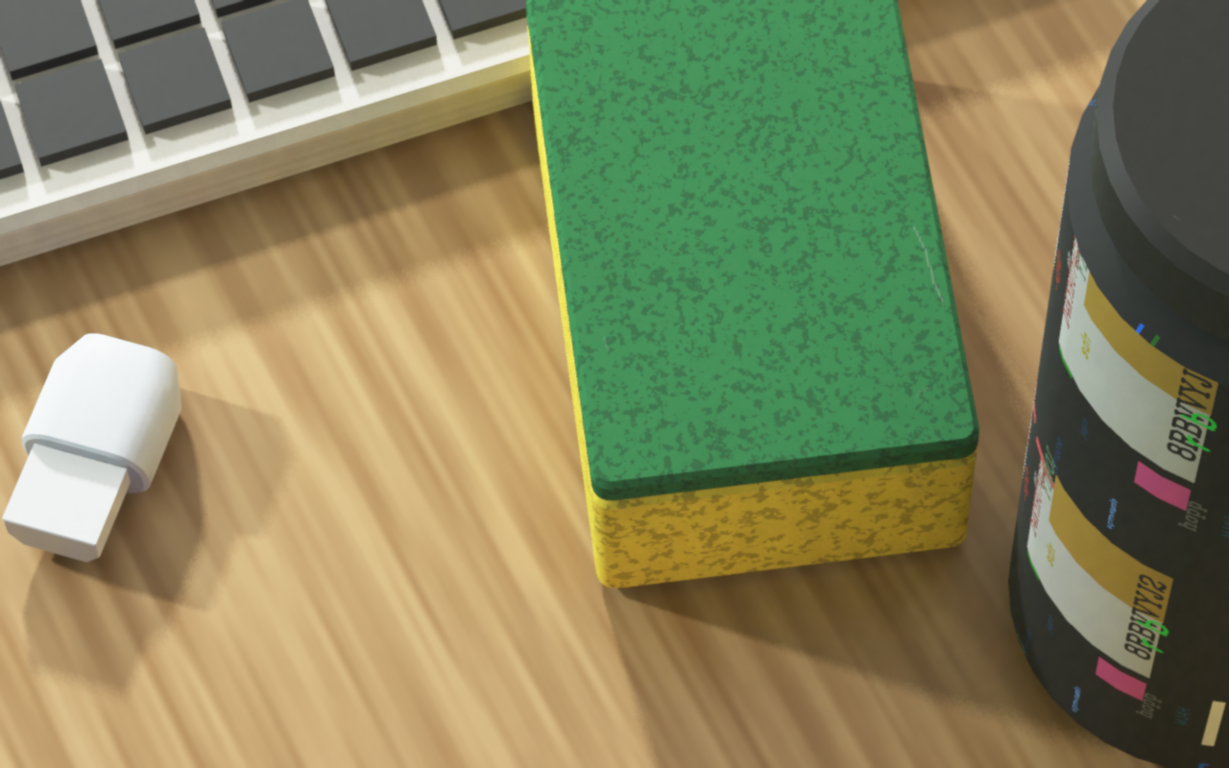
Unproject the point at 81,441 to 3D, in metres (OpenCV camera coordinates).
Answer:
(-0.090, 0.010, 0.681)

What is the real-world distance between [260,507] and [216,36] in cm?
8.8

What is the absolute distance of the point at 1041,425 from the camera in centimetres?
61.0

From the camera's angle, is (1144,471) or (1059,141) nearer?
(1144,471)

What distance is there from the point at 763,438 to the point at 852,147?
57 millimetres

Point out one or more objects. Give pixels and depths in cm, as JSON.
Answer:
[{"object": "sponge", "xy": [750, 284], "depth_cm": 66.2}]

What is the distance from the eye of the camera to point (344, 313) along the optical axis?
70.7 centimetres

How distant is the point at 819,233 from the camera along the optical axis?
66.7cm

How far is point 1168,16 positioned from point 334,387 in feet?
0.661

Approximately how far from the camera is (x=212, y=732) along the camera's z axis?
0.670 meters

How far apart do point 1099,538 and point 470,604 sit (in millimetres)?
124

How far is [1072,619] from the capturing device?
2.080ft

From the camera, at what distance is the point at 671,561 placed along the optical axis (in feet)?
2.205

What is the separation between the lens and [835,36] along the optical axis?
2.247ft

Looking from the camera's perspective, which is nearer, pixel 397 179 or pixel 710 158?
pixel 710 158

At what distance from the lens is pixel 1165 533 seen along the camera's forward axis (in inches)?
23.17

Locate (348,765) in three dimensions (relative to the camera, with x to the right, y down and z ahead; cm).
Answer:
(-4.4, 6.3, 66.7)
